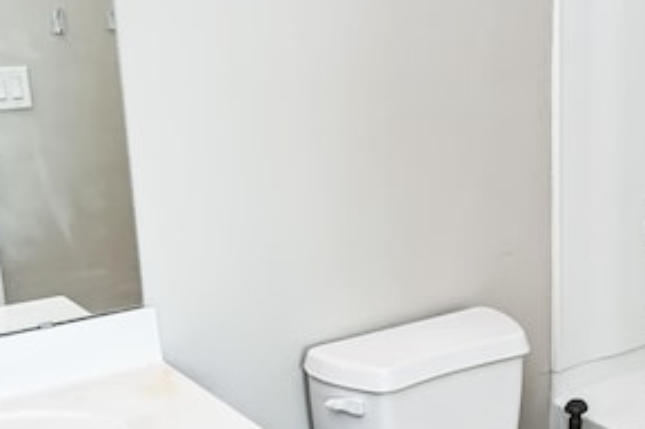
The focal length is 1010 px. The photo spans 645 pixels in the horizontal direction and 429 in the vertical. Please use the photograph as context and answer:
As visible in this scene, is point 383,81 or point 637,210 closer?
point 383,81

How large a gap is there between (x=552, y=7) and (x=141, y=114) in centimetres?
99

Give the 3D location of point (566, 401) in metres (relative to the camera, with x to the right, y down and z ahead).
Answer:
(0.60, 0.46, 2.43)

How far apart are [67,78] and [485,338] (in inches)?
37.4

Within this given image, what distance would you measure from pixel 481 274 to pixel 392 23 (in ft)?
2.01

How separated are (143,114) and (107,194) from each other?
158 mm

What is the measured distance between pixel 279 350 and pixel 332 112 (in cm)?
49

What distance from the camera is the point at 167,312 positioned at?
1924 mm

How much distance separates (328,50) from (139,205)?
0.48 metres

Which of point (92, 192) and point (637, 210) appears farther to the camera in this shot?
point (637, 210)

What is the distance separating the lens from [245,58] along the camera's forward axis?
1920mm

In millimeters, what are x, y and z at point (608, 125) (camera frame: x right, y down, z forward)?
(694, -219, 2404)

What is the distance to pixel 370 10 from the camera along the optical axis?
2.05 metres

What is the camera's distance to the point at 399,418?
200 centimetres

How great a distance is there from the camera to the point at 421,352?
2.02 meters

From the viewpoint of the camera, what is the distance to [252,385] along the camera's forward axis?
2.05 metres

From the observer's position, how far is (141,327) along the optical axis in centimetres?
189

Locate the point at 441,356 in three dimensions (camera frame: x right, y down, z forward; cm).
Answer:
(24, 29, 202)

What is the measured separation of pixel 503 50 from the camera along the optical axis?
223 cm

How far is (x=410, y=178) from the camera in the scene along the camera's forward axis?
2163mm
